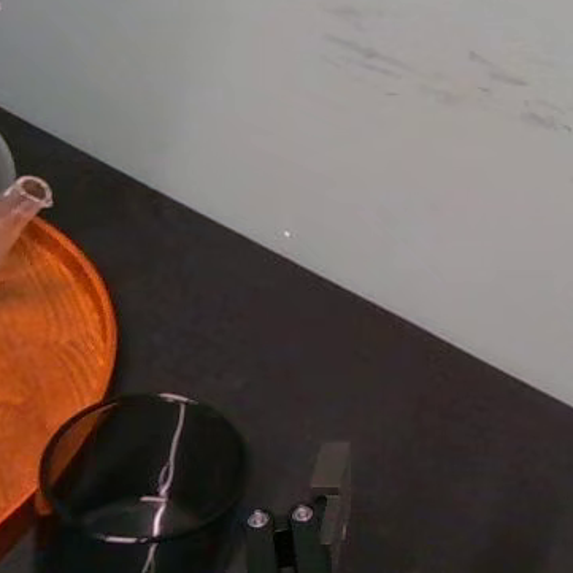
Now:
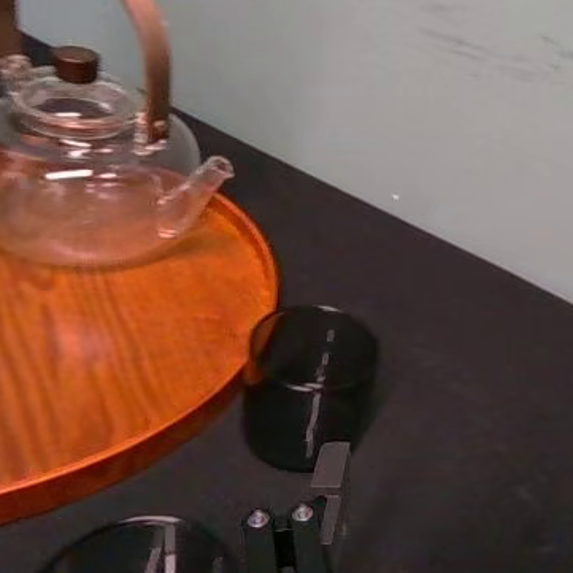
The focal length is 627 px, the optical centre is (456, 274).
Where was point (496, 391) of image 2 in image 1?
[407, 488]
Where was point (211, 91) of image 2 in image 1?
[56, 96]
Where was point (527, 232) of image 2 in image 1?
[443, 282]
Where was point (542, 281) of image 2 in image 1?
[458, 340]
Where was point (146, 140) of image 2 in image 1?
out of view
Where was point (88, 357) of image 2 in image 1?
out of view
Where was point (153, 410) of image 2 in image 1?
out of view
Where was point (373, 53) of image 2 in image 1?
[262, 61]
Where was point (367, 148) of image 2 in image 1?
[251, 175]
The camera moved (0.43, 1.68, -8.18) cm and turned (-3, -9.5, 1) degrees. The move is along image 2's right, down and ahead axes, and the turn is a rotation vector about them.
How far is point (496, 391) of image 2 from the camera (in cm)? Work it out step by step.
Same point in image 1: (407, 488)
Lens distortion: small
With the camera's turn undone = (407, 488) rotated by (3, 9.5, -1) degrees = (515, 452)
Disparity in y = 452 - 391 = 61 px
Pixels from centre = 452 - 274 = 178 px
Depth = (focal length * move down - pixels from centre * move ahead) / disparity = (627 * 1.68 - 178 * (-8.18)) / 61 = (1053.36 - (-1456.04)) / 61 = 2509.4 / 61 = 41.1 cm
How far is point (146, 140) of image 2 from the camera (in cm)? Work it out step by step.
Same point in image 1: out of view, so can't triangulate
Depth by eye ≈ 37.8 cm
